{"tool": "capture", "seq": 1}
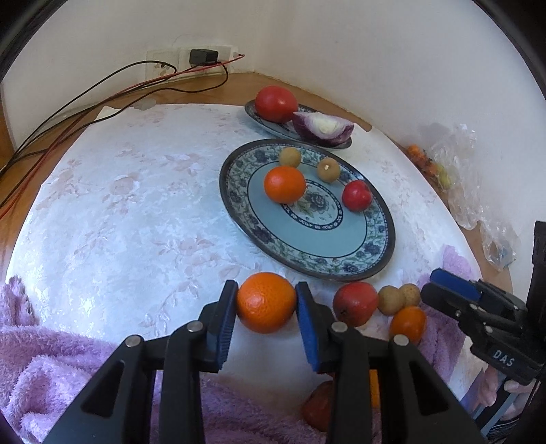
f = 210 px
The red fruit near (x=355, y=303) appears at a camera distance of 11.5cm.
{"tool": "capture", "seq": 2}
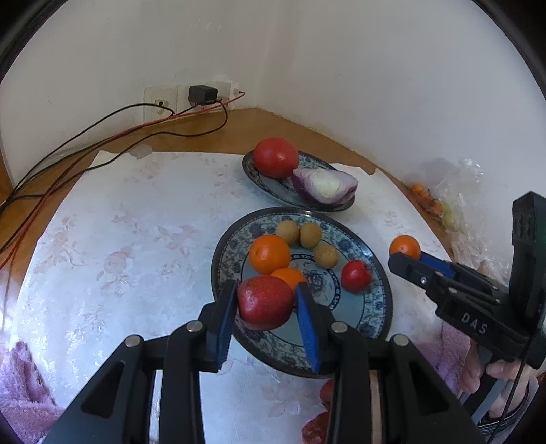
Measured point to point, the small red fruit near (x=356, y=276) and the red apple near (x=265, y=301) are 11.1cm apart.
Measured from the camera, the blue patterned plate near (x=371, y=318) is 16.7cm away.
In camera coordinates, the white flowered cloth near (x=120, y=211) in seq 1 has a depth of 14.1cm.
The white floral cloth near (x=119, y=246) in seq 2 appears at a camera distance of 16.7cm.
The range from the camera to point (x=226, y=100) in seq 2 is 46.8cm.
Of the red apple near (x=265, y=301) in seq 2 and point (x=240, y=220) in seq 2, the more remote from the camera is point (x=240, y=220) in seq 2.
